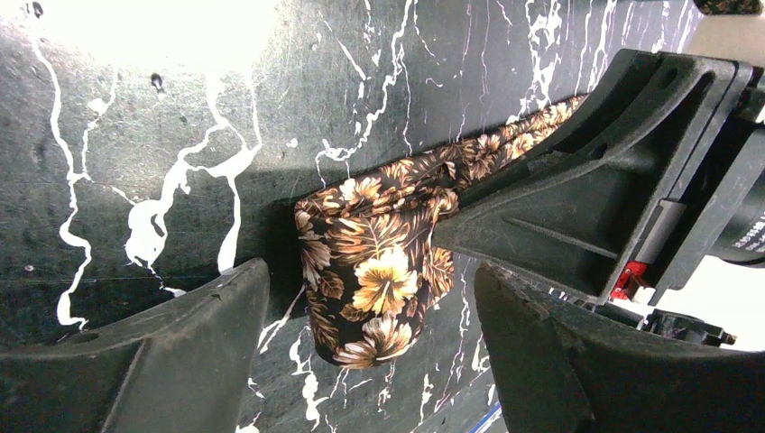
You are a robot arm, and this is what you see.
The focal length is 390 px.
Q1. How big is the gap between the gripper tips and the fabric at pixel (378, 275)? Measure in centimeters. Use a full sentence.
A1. The fabric at pixel (378, 275) lies roughly 1.4 cm from the fingertips.

